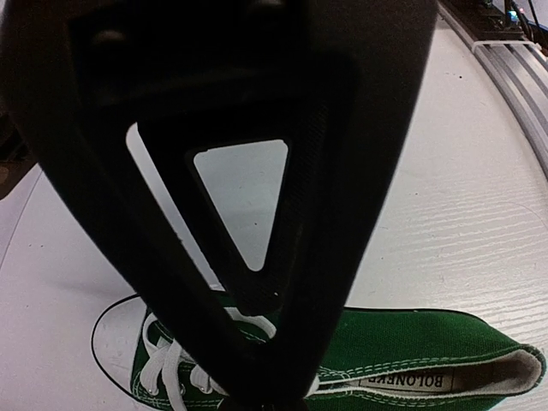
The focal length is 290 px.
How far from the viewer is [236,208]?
9.36 inches

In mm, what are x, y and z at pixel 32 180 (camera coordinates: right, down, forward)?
(-467, -40, 454)

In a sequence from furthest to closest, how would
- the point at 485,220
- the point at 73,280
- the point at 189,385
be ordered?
the point at 73,280, the point at 485,220, the point at 189,385

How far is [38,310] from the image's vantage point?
0.258 metres

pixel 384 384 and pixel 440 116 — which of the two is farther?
pixel 440 116

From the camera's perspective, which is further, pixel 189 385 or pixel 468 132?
pixel 468 132

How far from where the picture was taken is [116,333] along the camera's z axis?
16.0 centimetres

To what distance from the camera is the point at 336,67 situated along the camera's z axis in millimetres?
33

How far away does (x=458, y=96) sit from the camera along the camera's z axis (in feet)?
0.730

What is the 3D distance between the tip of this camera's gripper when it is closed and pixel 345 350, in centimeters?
4.3

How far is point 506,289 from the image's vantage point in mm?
133

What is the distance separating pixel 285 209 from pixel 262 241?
0.123 m

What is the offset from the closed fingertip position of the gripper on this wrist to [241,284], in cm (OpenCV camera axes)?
(-0.8, -2.4, 0.0)

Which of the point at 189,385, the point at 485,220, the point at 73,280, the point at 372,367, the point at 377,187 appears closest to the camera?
the point at 377,187

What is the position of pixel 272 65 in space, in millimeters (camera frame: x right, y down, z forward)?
(1, -17, 35)

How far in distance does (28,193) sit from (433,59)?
0.681 m

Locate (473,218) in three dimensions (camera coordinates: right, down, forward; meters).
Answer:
(0.142, 0.013, 0.165)

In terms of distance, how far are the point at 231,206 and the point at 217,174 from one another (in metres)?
0.043

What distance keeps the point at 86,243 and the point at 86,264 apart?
0.090ft

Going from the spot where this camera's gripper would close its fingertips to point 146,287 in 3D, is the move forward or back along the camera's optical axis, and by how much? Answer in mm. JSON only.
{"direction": "back", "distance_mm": 52}

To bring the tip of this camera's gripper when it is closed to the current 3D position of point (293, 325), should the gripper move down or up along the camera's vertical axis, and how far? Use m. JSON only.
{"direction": "up", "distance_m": 0.031}

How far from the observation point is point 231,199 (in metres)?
0.245

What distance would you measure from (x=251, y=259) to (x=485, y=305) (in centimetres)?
16.3

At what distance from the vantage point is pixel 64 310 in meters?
0.244

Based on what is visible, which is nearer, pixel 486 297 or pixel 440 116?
pixel 486 297

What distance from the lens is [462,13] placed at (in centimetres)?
26.7

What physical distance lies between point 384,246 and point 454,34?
0.988 feet
